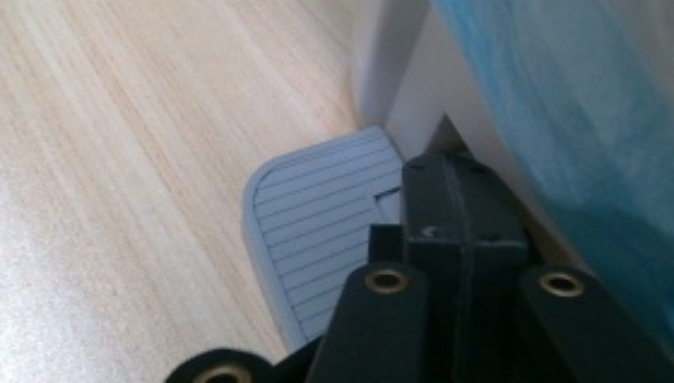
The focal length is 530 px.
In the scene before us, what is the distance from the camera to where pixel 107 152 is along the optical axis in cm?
11.8

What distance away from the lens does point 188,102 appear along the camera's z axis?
12.8 centimetres

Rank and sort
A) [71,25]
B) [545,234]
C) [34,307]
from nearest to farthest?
[545,234], [34,307], [71,25]

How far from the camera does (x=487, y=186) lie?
0.081m

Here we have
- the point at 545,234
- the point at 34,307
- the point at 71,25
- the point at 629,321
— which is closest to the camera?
the point at 629,321

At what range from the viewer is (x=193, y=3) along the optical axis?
5.63 inches

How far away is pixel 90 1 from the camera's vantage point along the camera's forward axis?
0.137 meters

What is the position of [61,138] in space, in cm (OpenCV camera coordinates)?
(-5.9, -1.2, 11.8)

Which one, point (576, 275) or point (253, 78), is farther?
point (253, 78)

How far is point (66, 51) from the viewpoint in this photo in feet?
0.422

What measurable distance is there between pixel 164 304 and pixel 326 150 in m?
0.044

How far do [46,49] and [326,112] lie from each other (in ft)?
0.220

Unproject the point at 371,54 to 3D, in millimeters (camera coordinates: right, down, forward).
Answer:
(8, -29, 110)

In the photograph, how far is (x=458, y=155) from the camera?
0.088 metres

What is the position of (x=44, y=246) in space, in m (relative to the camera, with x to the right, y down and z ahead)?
(-0.056, 0.010, 0.107)

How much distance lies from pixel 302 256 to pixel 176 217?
0.029 m

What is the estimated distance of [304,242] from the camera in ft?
0.342

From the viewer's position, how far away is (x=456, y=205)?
0.252 ft

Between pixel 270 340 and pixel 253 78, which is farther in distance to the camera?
pixel 253 78

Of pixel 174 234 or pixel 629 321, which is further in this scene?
pixel 174 234

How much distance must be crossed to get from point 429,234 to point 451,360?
0.060ft

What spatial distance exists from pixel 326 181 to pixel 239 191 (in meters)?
0.021
